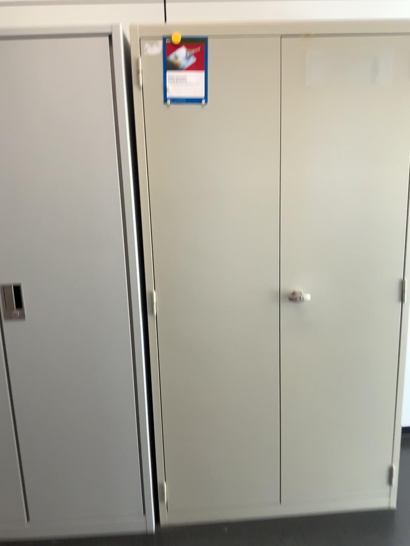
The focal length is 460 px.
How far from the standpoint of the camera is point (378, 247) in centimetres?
170

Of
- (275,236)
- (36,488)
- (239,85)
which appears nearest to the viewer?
(239,85)

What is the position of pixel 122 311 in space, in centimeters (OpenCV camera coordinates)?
(-31, 15, 165)

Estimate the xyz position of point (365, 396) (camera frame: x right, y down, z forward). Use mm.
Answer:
(638, 502, 1823)

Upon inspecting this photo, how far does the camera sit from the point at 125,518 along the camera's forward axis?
72.1 inches

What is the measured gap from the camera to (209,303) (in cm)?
170

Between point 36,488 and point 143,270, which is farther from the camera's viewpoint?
point 36,488

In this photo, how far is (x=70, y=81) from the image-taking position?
149 centimetres

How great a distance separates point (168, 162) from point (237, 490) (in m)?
1.34

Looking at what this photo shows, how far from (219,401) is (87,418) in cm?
51

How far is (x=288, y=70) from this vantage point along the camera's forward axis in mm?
1545

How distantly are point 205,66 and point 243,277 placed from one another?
74cm

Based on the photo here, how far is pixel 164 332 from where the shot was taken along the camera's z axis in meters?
1.71

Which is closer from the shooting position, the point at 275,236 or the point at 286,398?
the point at 275,236

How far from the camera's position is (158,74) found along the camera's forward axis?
152 centimetres

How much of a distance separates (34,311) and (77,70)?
838 mm

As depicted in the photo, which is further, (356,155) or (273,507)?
(273,507)

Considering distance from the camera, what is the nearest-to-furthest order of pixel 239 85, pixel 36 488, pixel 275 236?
pixel 239 85 → pixel 275 236 → pixel 36 488

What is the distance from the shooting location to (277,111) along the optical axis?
1.57m

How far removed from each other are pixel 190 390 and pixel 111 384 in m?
0.30

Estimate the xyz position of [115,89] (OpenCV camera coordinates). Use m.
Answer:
(-0.30, -0.60, 1.49)

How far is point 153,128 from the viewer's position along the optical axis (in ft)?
5.10

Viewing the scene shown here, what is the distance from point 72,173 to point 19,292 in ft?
1.53
